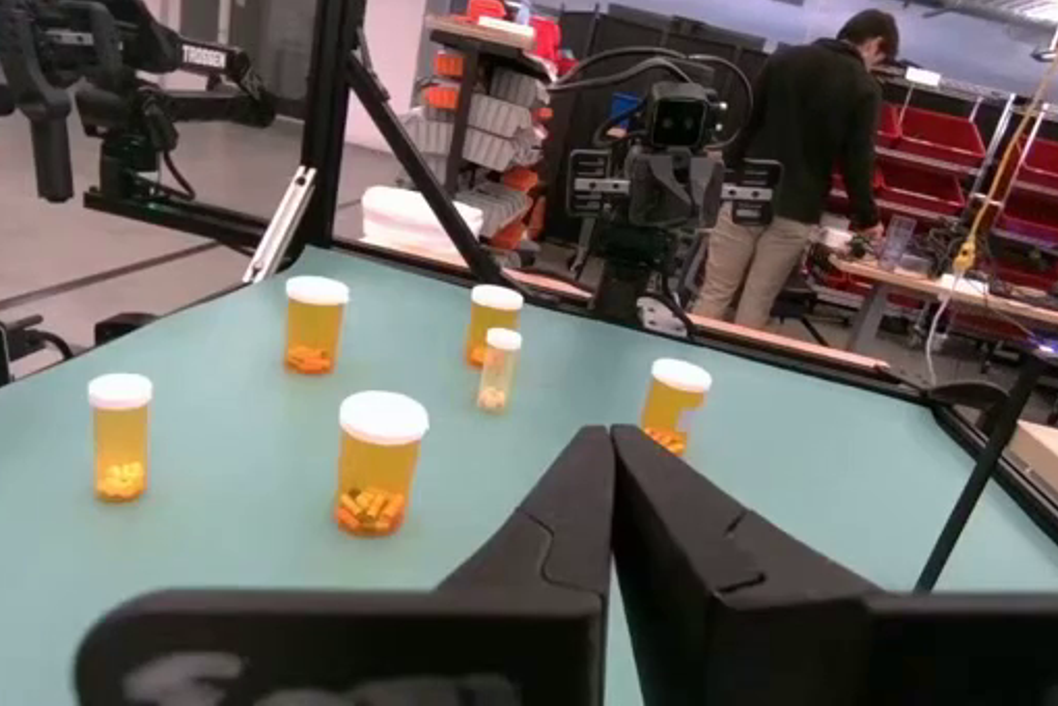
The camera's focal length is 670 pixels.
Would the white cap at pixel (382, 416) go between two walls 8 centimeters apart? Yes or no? yes
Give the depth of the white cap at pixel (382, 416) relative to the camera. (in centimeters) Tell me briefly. The white cap at pixel (382, 416) appears at a camera distance of 34.6 centimeters.
